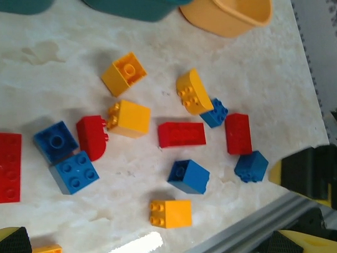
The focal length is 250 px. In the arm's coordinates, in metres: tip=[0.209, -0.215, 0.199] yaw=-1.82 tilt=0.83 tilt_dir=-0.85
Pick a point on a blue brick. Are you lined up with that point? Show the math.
Blue brick: pixel (189, 176)
Spot straight below the gripper: (52, 214)
Gap right in the image: about 0.151 m
Gap up in the image: about 0.046 m
Image right, in the arm's axes = (cos(yaw), sin(yaw)) = (cos(-1.82), sin(-1.82)) = (-0.247, -0.969)
Image up, in the arm's axes = (-sin(yaw), cos(yaw)) = (0.969, -0.247)
Move = gap right * image right + gap up * image up = 0.151 * (-0.247, -0.969) + 0.046 * (0.969, -0.247) = (0.007, -0.158) m
Goal = tip + move = (0.209, -0.215) + (0.007, -0.158) = (0.216, -0.373) m
Distance to move = sqrt(0.007^2 + (-0.158)^2) = 0.158 m
Lined up (within 0.02 m)? 0.158 >= 0.02, so no
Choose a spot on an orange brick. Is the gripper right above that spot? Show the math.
Orange brick: pixel (171, 213)
Spot straight below the gripper: (52, 214)
Gap right in the image: about 0.125 m
Gap up in the image: about 0.000 m
Image right, in the arm's axes = (cos(yaw), sin(yaw)) = (cos(-1.82), sin(-1.82)) = (-0.247, -0.969)
Image up, in the arm's axes = (-sin(yaw), cos(yaw)) = (0.969, -0.247)
Move = gap right * image right + gap up * image up = 0.125 * (-0.247, -0.969) + 0.000 * (0.969, -0.247) = (-0.031, -0.121) m
Goal = tip + move = (0.209, -0.215) + (-0.031, -0.121) = (0.178, -0.336) m
Distance to move = sqrt((-0.031)^2 + (-0.121)^2) = 0.125 m
Lined up (within 0.02 m)? 0.125 >= 0.02, so no
